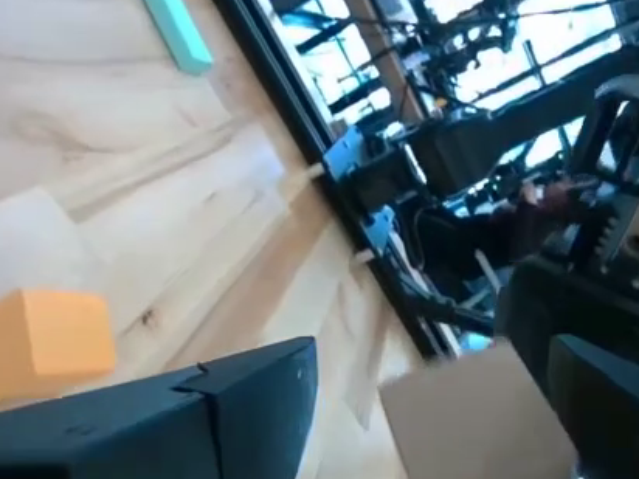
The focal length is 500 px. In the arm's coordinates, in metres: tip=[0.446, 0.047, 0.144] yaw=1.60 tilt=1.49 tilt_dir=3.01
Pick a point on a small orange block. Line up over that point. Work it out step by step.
Small orange block: pixel (37, 338)
Going straight down, the gripper lands: below the image
Gap right in the image ≈ -0.036 m
Gap up in the image ≈ 0.042 m
Image right, in the arm's axes = (cos(yaw), sin(yaw)) = (cos(1.60), sin(1.60)) = (-0.029, 1.000)
Image up, in the arm's axes = (-sin(yaw), cos(yaw)) = (-1.000, -0.029)
Move = gap right × image right + gap up × image up = -0.036 × (-0.029, 1.000) + 0.042 × (-1.000, -0.029) = (-0.041, -0.037) m
Goal = tip + move = (0.446, 0.047) + (-0.041, -0.037) = (0.405, 0.010) m
Distance to move = √((-0.041)² + (-0.037)²) = 0.055 m
Lined up before moving (within 0.02 m)? 0.055 ≥ 0.02, so no
